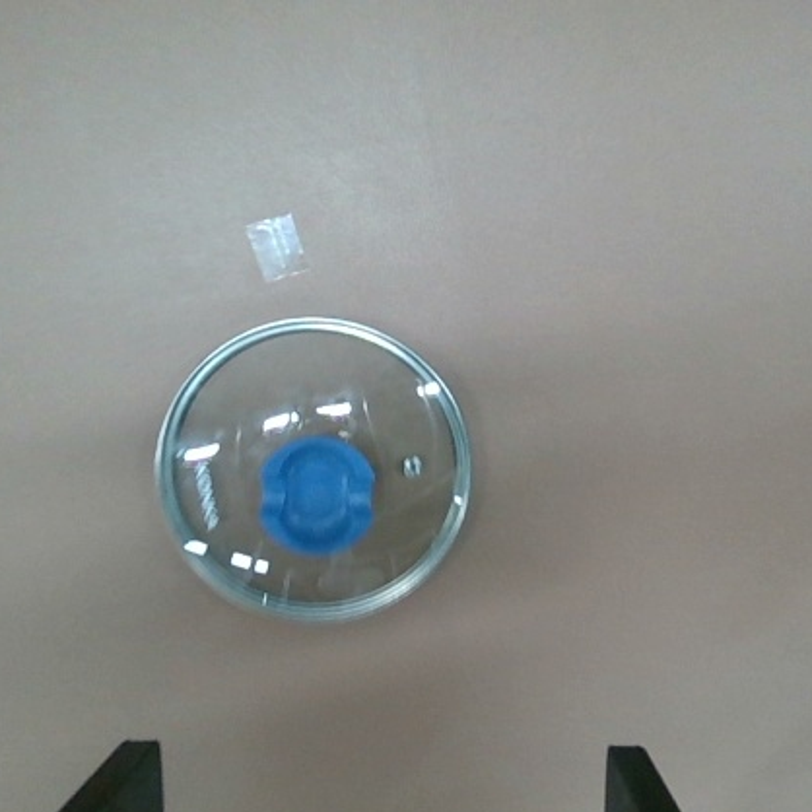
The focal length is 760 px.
The range from the camera to the blue knob at [319, 480] is 379mm.
In the camera picture, the jaws need to travel toward the blue knob at [319, 480] by going up.
